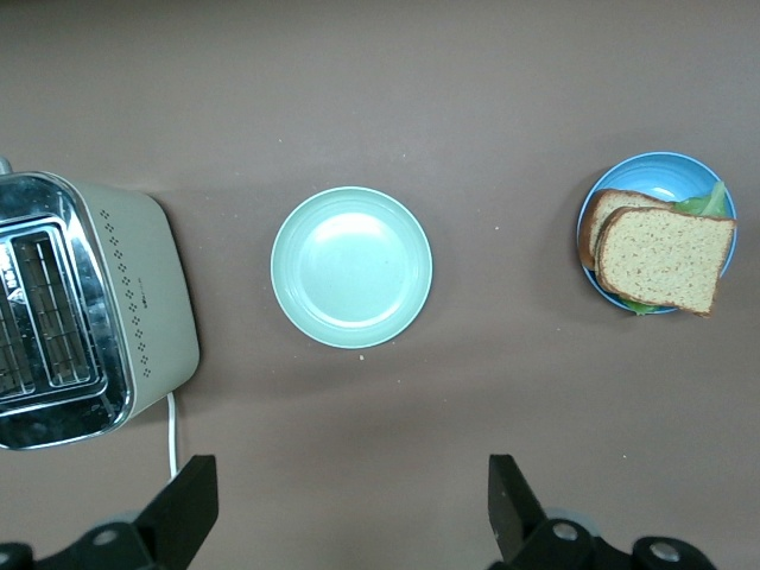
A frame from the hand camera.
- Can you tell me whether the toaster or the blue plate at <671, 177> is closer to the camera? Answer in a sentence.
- Of the toaster and the blue plate at <671, 177>, the lower depth value goes to the toaster.
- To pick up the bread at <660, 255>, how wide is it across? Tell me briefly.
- The bread at <660, 255> has a width of 5.7 in.
